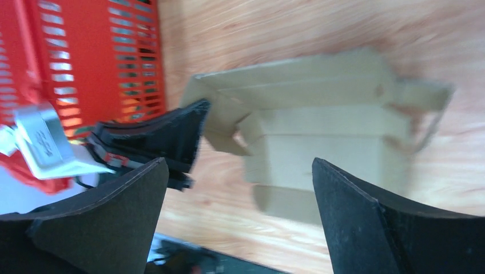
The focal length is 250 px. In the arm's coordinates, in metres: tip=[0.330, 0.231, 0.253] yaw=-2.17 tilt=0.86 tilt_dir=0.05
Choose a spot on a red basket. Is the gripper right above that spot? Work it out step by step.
Red basket: pixel (81, 45)
Spot straight below the gripper: (338, 115)
Gap right in the image ~ -0.328 m
Gap up in the image ~ 0.102 m
Image right, in the arm's axes = (cos(yaw), sin(yaw)) = (cos(-2.17), sin(-2.17)) = (-0.564, -0.826)
Image up, in the arm's axes = (-sin(yaw), cos(yaw)) = (0.826, -0.564)
Move = gap right * image right + gap up * image up = -0.328 * (-0.564, -0.826) + 0.102 * (0.826, -0.564) = (0.269, 0.213) m
Target = tip + move = (0.330, 0.231) + (0.269, 0.213) = (0.599, 0.444) m
Distance to move = sqrt(0.269**2 + 0.213**2) = 0.343 m
Lined up (within 0.02 m)? 0.343 >= 0.02, so no
